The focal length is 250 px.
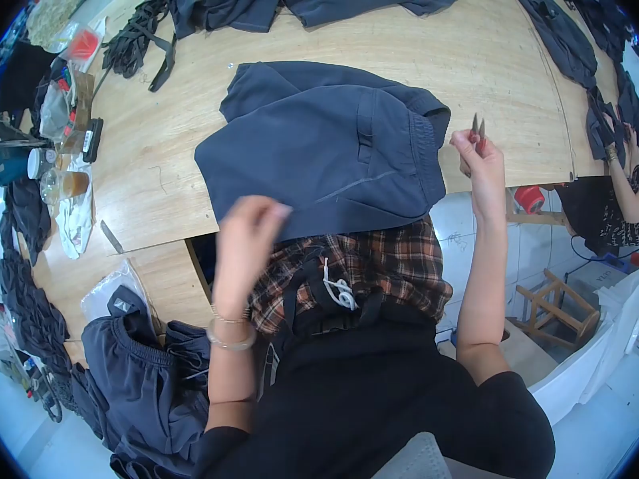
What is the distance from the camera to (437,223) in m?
1.21

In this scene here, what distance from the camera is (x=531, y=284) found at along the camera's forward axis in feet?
3.99

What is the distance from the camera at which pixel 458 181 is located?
0.39m

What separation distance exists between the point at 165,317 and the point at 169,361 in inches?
6.52

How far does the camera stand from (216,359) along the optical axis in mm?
300

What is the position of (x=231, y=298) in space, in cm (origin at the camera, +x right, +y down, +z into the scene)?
(-10.5, 7.1, 27.5)

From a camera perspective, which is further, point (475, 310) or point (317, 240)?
point (317, 240)

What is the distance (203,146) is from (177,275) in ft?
0.94

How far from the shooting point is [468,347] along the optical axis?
31.3 centimetres

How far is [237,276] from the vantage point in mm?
277

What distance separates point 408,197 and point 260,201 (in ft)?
0.71

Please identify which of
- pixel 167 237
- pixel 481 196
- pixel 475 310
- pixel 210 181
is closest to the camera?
pixel 481 196

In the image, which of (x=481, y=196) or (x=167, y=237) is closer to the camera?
(x=481, y=196)

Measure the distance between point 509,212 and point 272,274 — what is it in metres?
1.18

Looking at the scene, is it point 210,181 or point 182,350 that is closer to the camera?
point 210,181

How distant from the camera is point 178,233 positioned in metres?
0.41

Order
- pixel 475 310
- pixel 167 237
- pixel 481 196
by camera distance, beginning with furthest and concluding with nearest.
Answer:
1. pixel 167 237
2. pixel 475 310
3. pixel 481 196

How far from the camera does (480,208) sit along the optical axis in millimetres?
272

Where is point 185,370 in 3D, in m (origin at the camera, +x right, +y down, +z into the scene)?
(-0.280, 0.274, 0.402)

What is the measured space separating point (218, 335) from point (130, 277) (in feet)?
1.20

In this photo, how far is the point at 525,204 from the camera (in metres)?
0.55

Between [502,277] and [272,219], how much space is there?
338mm

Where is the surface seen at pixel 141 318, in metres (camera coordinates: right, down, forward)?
(-0.449, 0.197, 0.473)
